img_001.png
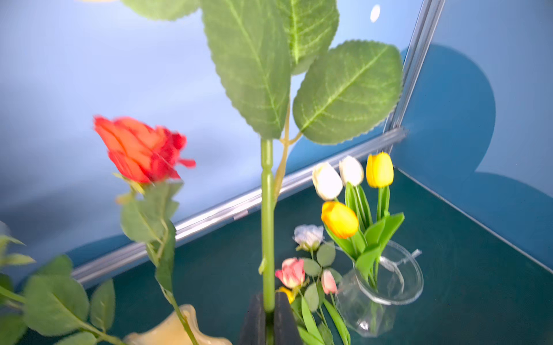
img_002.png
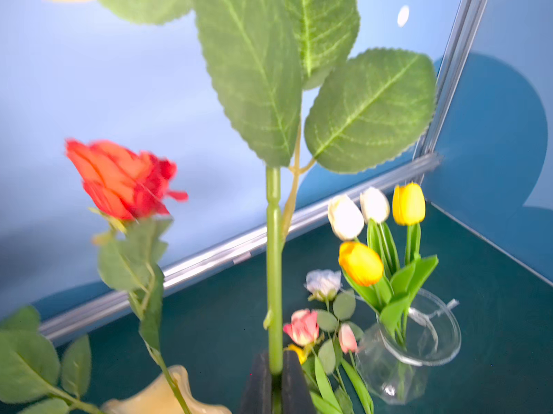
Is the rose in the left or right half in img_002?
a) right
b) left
b
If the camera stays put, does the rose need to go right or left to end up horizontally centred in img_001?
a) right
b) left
a
